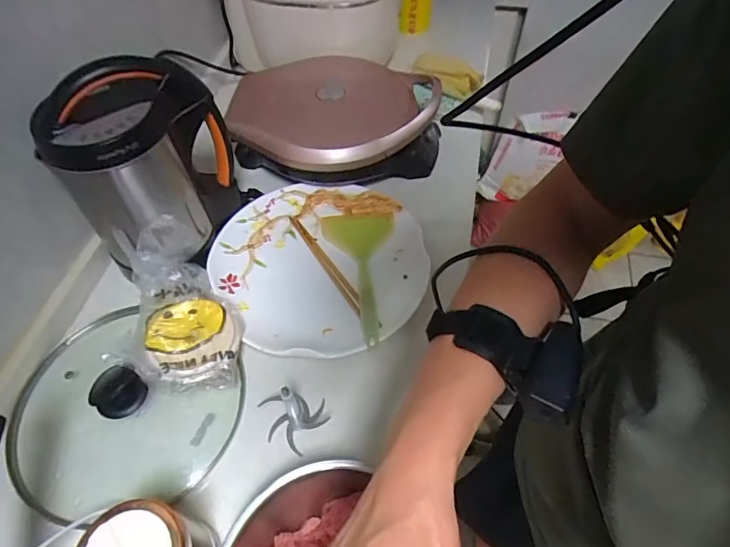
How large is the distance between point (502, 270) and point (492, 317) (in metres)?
0.052

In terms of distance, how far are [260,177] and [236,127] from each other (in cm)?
11.8

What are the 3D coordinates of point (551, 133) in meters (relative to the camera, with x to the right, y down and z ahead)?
(0.579, -0.433, 1.500)

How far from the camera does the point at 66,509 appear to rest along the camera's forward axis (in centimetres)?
55.4

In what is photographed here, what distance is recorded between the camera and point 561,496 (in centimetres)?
37.9

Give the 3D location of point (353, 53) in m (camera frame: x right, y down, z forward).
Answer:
(-0.023, -0.456, 1.003)

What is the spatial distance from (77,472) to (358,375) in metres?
0.353

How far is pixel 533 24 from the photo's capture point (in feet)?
4.474

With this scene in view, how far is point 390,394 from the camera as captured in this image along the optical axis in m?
0.616

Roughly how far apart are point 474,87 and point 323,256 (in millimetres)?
539

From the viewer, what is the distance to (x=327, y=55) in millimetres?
939

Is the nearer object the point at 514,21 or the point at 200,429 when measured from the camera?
the point at 200,429

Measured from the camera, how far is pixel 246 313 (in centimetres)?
67.7

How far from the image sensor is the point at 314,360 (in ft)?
2.071

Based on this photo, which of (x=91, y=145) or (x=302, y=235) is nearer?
(x=91, y=145)

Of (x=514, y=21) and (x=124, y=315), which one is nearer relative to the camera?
(x=124, y=315)

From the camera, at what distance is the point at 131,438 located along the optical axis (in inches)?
23.22

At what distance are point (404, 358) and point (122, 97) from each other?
478mm

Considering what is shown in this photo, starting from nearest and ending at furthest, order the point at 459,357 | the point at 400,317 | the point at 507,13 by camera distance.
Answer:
the point at 459,357, the point at 400,317, the point at 507,13

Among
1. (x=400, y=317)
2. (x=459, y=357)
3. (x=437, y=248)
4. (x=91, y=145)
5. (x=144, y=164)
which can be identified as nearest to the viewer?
(x=459, y=357)

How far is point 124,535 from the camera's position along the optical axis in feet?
1.365

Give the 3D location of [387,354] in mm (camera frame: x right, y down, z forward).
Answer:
(30, 106, 633)

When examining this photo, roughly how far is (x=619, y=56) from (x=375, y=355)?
1.304 m
